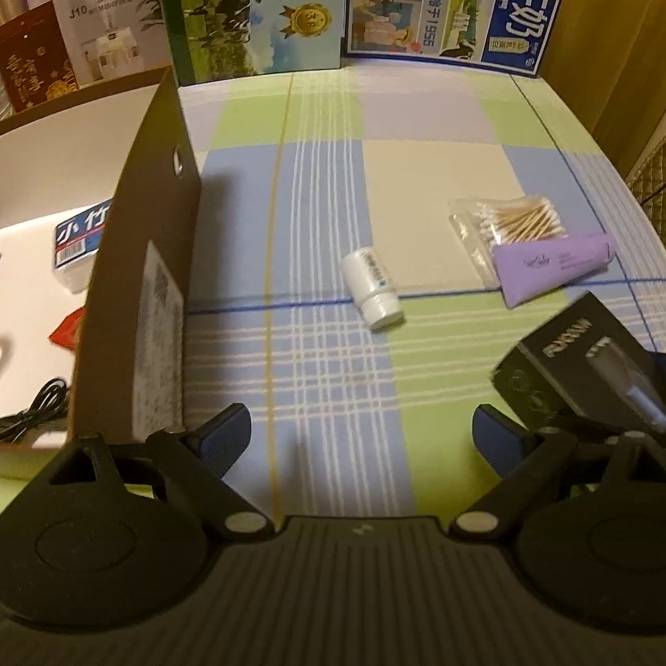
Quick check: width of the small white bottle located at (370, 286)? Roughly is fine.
About 3 centimeters, judging by the image.
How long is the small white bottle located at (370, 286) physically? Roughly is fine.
Maybe 5 centimeters.
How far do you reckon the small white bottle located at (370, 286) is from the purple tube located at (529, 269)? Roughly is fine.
Somewhere around 12 centimeters.
